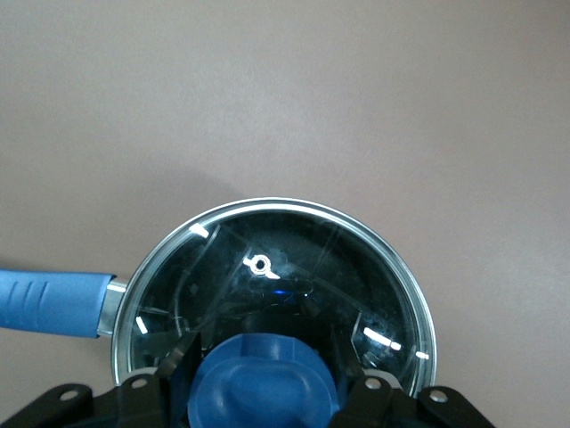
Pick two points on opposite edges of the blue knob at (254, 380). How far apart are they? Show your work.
Physical span ~ 5.2 cm
Edges: (194, 380), (333, 380)
Span in the image = 333 - 194 = 139 px
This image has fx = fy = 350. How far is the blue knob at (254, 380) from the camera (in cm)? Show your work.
Distance from the camera = focal length * physical span / span in the image = 350 * 5.2 / 139 = 13.1 cm
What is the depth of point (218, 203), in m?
0.27
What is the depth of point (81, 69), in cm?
26.2
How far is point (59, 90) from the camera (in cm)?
26.3
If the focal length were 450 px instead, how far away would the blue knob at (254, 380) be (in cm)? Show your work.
Distance from the camera = focal length * physical span / span in the image = 450 * 5.2 / 139 = 16.8 cm
